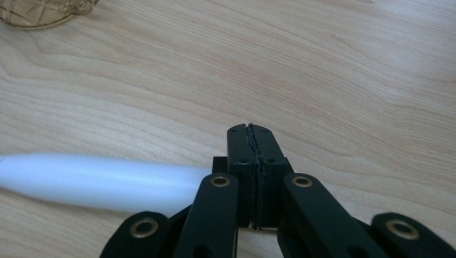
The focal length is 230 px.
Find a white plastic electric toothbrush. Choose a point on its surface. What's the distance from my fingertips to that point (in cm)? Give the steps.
Where the fingertips would meet: pixel (246, 142), depth ≈ 11.2 cm
White plastic electric toothbrush: pixel (89, 181), depth ≈ 11.4 cm
Forward = object depth − fingertip depth = 11.4 − 11.2 = 0.2 cm
Right of the fingertips ≈ -7.6 cm
Down from the fingertips ≈ 1.9 cm
Straight-line distance = √(forward² + right² + down²) = √(0.2² + (-7.6)² + 1.9²) = 7.8 cm
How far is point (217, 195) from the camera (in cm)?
6.7
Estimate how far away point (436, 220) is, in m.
0.121
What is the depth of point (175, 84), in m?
0.156
